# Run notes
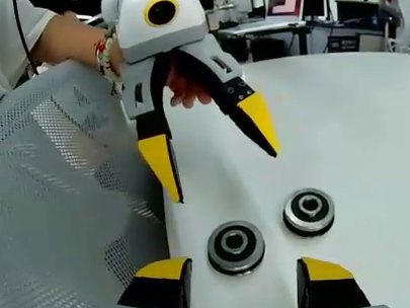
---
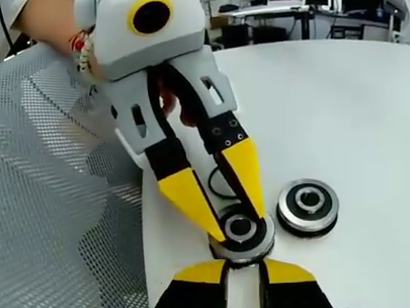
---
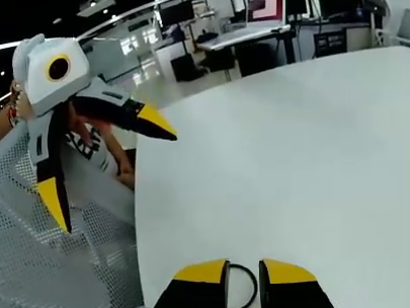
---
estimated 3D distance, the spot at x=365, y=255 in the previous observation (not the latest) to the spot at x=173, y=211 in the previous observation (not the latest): 0.146 meters.
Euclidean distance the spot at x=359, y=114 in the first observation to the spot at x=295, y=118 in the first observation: 0.112 meters.
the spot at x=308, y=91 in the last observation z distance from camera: 0.388 meters.
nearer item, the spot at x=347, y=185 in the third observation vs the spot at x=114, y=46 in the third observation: The spot at x=347, y=185 in the third observation.
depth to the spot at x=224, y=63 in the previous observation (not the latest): 0.449 meters.
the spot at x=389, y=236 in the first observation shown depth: 0.118 meters.
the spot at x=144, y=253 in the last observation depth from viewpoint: 0.206 meters.
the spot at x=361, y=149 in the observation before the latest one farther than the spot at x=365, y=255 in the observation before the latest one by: 0.071 meters.
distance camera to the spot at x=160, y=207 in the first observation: 0.240 meters.
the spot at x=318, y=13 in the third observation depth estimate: 2.713 meters.
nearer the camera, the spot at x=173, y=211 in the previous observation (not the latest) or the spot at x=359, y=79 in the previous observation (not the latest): The spot at x=173, y=211 in the previous observation (not the latest).
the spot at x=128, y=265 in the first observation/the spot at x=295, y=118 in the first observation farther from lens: The spot at x=295, y=118 in the first observation.
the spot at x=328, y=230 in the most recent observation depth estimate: 0.158 meters.
